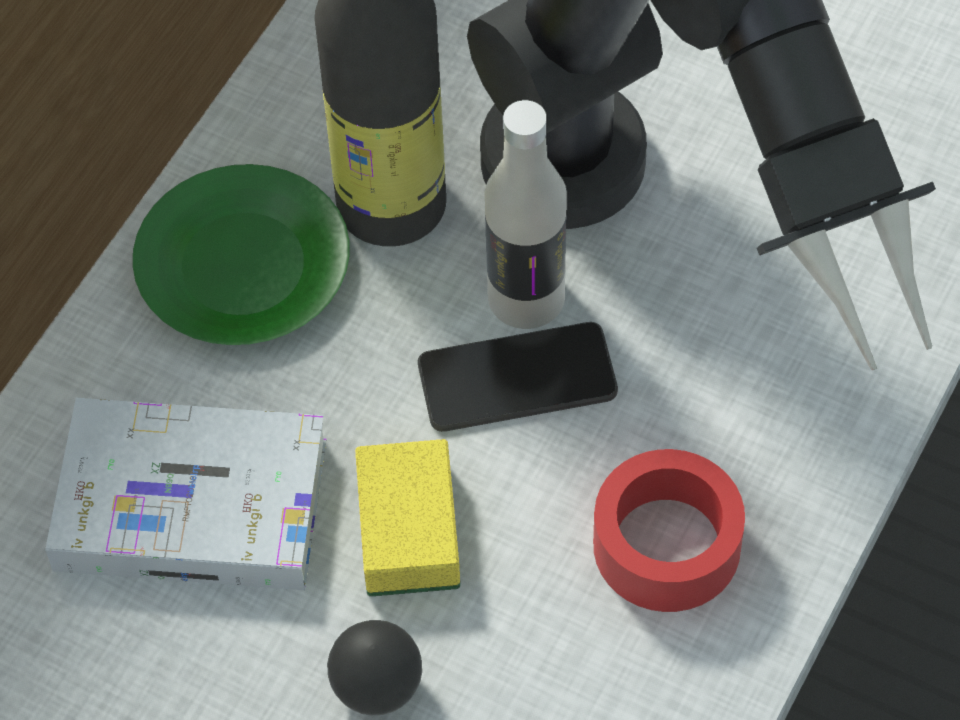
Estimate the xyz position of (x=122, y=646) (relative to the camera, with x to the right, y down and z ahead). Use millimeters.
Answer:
(-257, 206, 1882)

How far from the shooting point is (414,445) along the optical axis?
1.919 m

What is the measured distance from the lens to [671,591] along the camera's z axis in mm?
1860

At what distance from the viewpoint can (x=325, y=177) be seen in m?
2.094

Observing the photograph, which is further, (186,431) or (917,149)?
(917,149)

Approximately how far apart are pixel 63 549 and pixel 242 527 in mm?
129

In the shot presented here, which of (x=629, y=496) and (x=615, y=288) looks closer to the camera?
(x=629, y=496)

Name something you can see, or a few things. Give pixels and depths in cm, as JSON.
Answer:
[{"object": "book", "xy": [187, 494], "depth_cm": 190.7}]

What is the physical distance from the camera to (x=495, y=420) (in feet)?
6.459

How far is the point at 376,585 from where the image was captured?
1.883 meters

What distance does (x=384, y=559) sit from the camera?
187.1 cm

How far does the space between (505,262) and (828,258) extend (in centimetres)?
29.2

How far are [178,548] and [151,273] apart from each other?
25.4 cm

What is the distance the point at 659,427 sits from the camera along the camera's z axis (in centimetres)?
196.8

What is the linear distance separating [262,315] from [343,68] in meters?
0.237

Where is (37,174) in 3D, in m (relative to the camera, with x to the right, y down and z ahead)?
(-0.409, -0.171, 2.420)

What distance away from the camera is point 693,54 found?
2151mm

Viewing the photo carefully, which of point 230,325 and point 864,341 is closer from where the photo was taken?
point 864,341
